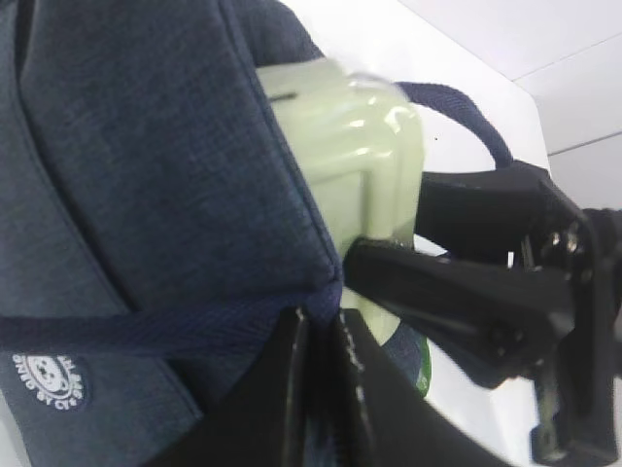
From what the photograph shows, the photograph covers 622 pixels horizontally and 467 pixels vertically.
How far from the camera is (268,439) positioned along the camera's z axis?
0.067 meters

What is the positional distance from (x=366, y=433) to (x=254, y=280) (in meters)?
0.053

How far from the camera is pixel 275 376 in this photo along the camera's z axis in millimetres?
84

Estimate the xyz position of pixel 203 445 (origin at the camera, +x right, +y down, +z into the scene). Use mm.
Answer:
(-15, 30, 65)

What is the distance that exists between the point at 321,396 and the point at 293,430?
0.100 ft

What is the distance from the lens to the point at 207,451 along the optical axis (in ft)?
0.208

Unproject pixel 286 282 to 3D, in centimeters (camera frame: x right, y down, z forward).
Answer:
(-0.6, 1.5, 11.1)

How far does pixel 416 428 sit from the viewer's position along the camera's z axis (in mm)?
69

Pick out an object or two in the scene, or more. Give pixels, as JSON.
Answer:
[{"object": "box", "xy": [340, 147]}]

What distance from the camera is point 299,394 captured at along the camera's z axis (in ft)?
0.263

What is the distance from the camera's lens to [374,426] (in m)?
0.070

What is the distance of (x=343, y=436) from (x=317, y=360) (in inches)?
1.27

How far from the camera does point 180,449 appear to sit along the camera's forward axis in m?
0.065

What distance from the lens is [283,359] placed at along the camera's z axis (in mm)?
89
